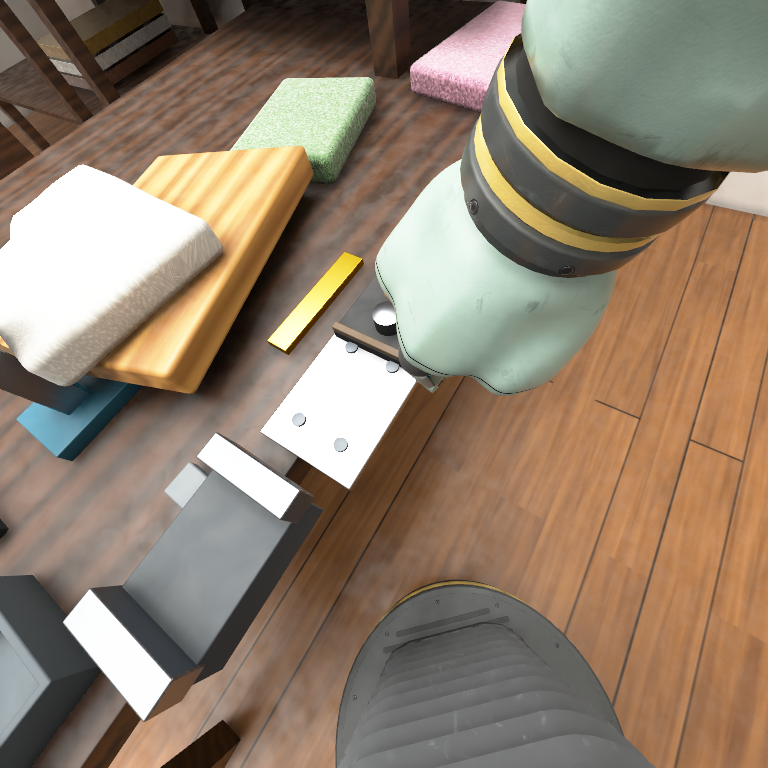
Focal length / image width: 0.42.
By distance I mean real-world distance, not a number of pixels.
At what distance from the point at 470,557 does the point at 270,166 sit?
3.464 feet

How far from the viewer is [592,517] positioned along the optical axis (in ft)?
3.327

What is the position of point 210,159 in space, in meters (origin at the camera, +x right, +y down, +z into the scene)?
(-0.287, -0.372, 0.573)

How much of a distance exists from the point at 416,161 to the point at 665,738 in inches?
53.42

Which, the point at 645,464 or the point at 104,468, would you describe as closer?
the point at 104,468

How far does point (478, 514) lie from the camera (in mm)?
1058

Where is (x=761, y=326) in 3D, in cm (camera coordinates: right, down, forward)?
(131.4, -20.0, 120.4)

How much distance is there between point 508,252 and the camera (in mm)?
97

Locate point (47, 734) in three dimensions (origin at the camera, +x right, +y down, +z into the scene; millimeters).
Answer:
(-292, 305, 301)

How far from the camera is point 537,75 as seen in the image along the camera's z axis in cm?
6.4

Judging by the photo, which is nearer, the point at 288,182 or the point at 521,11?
the point at 288,182

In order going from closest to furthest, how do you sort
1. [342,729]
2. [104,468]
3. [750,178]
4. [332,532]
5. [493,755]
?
[493,755] < [104,468] < [342,729] < [332,532] < [750,178]

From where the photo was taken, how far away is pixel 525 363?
0.124 m

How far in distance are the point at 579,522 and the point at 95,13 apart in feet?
10.487

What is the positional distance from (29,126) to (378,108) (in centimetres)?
287.7

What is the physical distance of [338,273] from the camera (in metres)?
0.496

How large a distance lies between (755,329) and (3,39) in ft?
16.242

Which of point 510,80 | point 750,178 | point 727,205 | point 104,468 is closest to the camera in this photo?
point 510,80

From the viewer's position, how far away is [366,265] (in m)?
0.512

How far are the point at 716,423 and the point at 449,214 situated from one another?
1.423m

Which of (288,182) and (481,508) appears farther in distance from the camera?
(481,508)

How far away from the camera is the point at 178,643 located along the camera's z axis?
0.902 feet

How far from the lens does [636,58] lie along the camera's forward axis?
0.169ft
